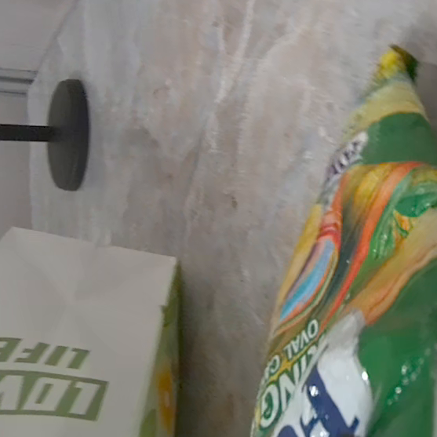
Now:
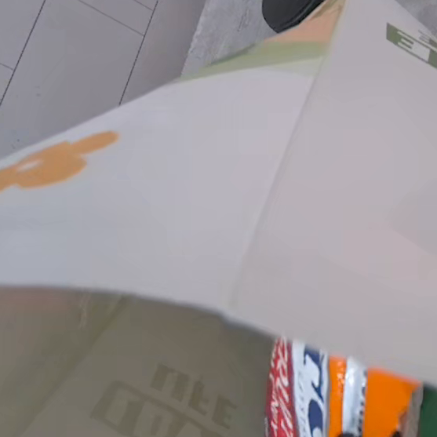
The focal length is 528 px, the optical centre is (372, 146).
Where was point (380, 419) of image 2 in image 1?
moved
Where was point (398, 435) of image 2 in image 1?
on the gripper
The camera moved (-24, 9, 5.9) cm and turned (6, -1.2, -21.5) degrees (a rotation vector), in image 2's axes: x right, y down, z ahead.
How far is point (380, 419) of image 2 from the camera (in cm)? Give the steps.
Match in image 1: it moved, so can't triangulate
Depth by eye: about 9.2 cm
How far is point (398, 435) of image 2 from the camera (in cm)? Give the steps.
Match in image 1: it moves with the camera, so can't triangulate
Depth by eye: about 8.9 cm
